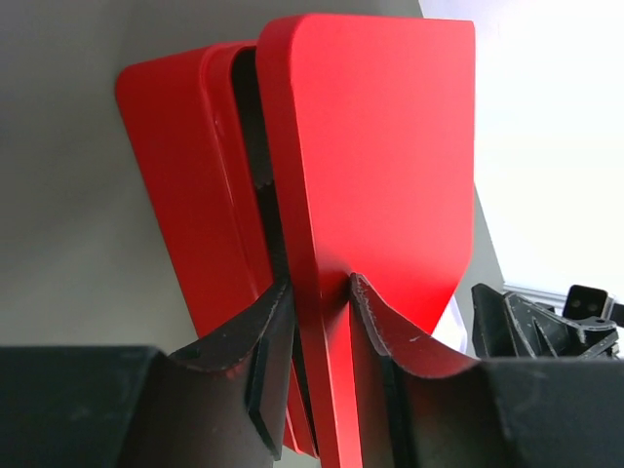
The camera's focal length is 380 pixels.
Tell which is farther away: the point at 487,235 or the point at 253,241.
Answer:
the point at 487,235
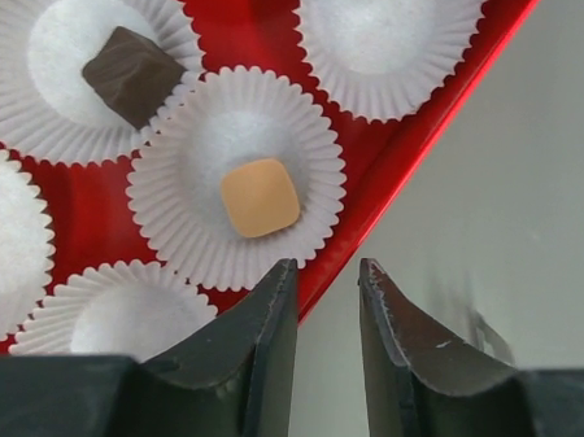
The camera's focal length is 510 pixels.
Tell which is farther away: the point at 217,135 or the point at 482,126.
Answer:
the point at 482,126
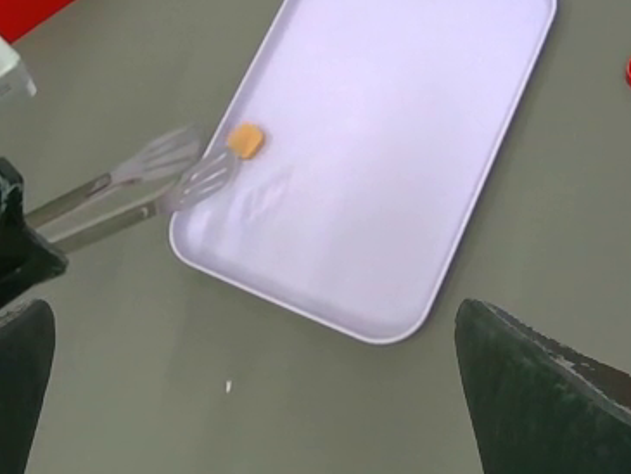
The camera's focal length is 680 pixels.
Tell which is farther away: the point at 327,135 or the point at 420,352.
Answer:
the point at 327,135
